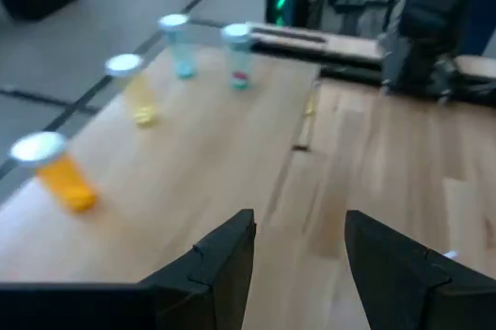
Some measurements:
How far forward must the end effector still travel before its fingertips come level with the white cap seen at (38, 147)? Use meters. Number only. 0.081
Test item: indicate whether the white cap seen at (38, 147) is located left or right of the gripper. left
